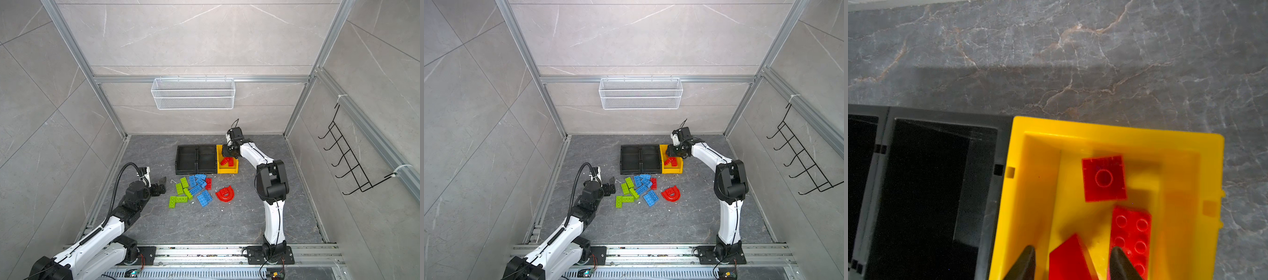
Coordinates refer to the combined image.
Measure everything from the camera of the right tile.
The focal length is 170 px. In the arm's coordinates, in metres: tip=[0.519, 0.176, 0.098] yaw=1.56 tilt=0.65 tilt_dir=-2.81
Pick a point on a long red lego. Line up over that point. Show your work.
Long red lego: at (1131, 235)
Spot straight below the gripper: (1091, 221)
Gap right in the picture ≈ 0.035 m
Gap up in the picture ≈ -0.005 m
Picture right, in the arm's axes = (cos(yaw), sin(yaw)) = (cos(1.56), sin(1.56)) = (0.011, 1.000)
Picture up, in the arm's axes = (-sin(yaw), cos(yaw)) = (-1.000, 0.011)
Move = gap right × picture right + gap up × picture up = 0.035 × (0.011, 1.000) + (-0.005) × (-1.000, 0.011) = (0.005, 0.035) m
Goal = tip + move = (0.519, 0.176) + (0.005, 0.035) = (0.524, 0.211) m
Length of the move = √(0.005² + 0.035²) = 0.035 m
Lined up already (within 0.02 m)? 0.035 ≥ 0.02, so no
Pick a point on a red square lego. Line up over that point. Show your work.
Red square lego: at (1104, 178)
Spot straight below the gripper: (1091, 221)
Gap right in the picture ≈ 0.017 m
Gap up in the picture ≈ 0.038 m
Picture right, in the arm's axes = (cos(yaw), sin(yaw)) = (cos(1.56), sin(1.56)) = (0.011, 1.000)
Picture up, in the arm's axes = (-sin(yaw), cos(yaw)) = (-1.000, 0.011)
Move = gap right × picture right + gap up × picture up = 0.017 × (0.011, 1.000) + 0.038 × (-1.000, 0.011) = (-0.038, 0.017) m
Goal = tip + move = (0.519, 0.176) + (-0.038, 0.017) = (0.481, 0.193) m
Length of the move = √((-0.038)² + 0.017²) = 0.042 m
Lined up already (within 0.02 m)? 0.042 ≥ 0.02, so no
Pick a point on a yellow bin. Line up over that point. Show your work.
Yellow bin: at (1104, 128)
Spot straight below the gripper: (1091, 221)
Gap right in the picture ≈ 0.019 m
Gap up in the picture ≈ 0.064 m
Picture right, in the arm's axes = (cos(yaw), sin(yaw)) = (cos(1.56), sin(1.56)) = (0.011, 1.000)
Picture up, in the arm's axes = (-sin(yaw), cos(yaw)) = (-1.000, 0.011)
Move = gap right × picture right + gap up × picture up = 0.019 × (0.011, 1.000) + 0.064 × (-1.000, 0.011) = (-0.064, 0.020) m
Goal = tip + move = (0.519, 0.176) + (-0.064, 0.020) = (0.455, 0.196) m
Length of the move = √((-0.064)² + 0.020²) = 0.067 m
Lined up already (within 0.02 m)? 0.067 ≥ 0.02, so no
